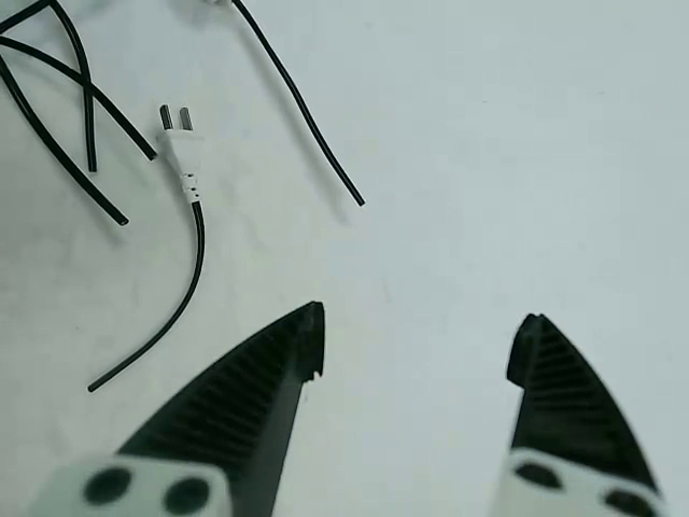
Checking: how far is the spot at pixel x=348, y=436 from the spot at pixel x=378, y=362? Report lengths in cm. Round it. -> 5 centimeters
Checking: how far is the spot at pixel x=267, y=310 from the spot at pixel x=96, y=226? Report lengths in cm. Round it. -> 11 centimeters
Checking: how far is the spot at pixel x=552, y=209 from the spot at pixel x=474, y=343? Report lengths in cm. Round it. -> 10 centimeters
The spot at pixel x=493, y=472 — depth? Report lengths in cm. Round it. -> 31 centimeters
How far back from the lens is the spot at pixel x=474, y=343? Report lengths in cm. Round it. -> 31 centimeters
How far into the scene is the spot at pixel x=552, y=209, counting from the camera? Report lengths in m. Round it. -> 0.31 meters
